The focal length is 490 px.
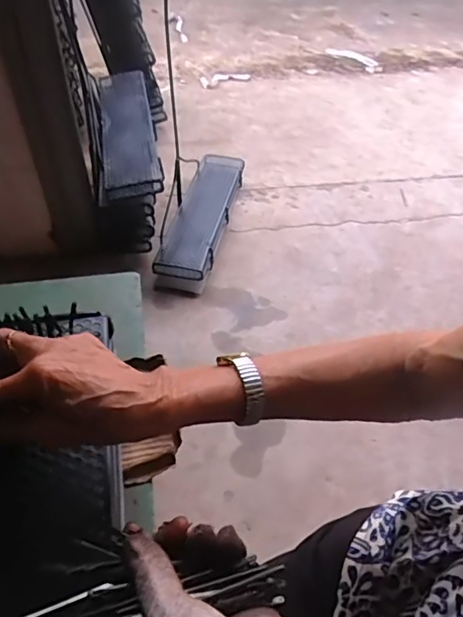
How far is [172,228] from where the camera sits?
1.601 m

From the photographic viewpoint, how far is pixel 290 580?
0.461 meters

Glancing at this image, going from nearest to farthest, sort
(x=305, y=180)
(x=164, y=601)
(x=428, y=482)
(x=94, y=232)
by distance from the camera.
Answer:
(x=164, y=601) → (x=428, y=482) → (x=94, y=232) → (x=305, y=180)

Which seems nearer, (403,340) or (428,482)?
(403,340)

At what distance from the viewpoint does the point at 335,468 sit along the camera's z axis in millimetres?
1099

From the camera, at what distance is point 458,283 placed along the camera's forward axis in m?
1.558

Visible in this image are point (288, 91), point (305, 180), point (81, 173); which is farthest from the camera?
point (288, 91)

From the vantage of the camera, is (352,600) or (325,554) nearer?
(352,600)

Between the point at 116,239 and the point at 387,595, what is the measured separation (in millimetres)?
1290

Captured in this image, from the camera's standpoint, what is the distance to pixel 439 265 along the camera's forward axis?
5.239 ft

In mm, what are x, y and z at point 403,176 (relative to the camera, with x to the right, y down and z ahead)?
(682, -522, 1946)

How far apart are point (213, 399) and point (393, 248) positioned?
1.410 m

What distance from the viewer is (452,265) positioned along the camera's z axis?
1.602m

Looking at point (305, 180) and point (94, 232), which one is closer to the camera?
point (94, 232)

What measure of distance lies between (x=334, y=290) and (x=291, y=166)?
0.738 metres

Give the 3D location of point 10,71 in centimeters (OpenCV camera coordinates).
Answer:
(-49.8, -53.5, 111.0)

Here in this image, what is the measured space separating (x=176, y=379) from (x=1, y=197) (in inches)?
48.42

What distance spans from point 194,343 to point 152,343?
119mm

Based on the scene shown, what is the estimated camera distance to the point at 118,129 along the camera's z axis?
1468 mm

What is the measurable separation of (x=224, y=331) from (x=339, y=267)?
44.7 cm

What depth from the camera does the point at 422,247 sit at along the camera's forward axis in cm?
163.8

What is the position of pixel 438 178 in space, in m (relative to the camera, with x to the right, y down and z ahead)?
(0.833, -0.525, 1.976)

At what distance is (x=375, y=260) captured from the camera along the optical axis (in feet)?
5.199
